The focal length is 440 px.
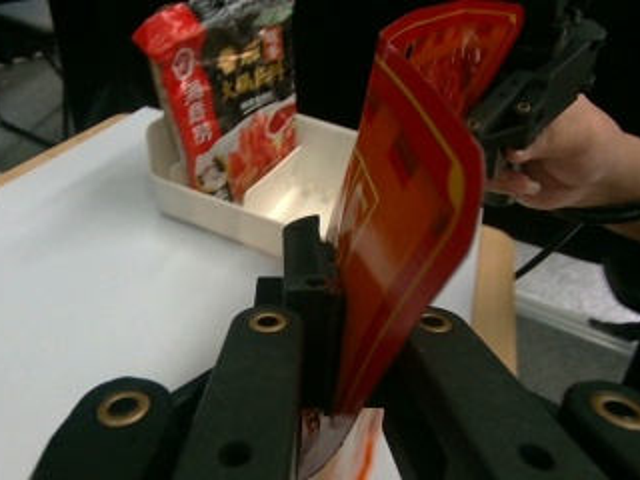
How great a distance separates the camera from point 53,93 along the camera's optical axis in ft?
6.633

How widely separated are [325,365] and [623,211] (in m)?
0.314

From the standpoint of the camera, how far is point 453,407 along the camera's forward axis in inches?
2.29

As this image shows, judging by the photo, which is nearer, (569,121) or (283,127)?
(569,121)

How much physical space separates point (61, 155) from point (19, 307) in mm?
249

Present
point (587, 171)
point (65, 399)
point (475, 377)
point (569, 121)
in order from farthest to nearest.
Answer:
point (65, 399)
point (587, 171)
point (569, 121)
point (475, 377)

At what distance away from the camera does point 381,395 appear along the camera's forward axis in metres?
0.082

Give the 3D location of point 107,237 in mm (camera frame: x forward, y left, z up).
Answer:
(412, 211, 3)

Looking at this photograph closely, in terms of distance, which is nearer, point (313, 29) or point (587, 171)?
point (587, 171)

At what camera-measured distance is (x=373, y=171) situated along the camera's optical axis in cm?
7.7

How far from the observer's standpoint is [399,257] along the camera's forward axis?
6.5 centimetres

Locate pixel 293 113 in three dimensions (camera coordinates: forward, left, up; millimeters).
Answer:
(459, 30, 134)

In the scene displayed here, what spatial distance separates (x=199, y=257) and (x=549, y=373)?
3.591 ft

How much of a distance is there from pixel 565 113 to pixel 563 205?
0.093m

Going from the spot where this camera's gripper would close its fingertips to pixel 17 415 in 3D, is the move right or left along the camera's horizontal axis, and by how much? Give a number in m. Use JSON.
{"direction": "left", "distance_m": 0.200}

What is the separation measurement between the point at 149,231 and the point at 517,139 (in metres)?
0.353

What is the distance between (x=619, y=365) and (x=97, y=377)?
136.6cm

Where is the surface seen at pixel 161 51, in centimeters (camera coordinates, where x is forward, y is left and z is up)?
(32.6, 12.3, 14.6)

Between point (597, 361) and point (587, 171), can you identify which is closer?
point (587, 171)

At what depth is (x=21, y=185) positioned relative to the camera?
44.9cm

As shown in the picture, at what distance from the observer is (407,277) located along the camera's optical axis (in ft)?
0.203

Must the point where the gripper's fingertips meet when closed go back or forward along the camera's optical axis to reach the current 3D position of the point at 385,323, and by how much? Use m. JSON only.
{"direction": "back", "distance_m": 0.047}

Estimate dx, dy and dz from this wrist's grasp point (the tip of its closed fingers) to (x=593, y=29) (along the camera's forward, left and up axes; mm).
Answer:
(100, -128, 107)

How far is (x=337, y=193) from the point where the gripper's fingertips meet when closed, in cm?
39.7

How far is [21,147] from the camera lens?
1.620m

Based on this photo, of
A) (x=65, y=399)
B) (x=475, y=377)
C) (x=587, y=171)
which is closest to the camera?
(x=475, y=377)

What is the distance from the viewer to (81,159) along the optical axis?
50.6 centimetres
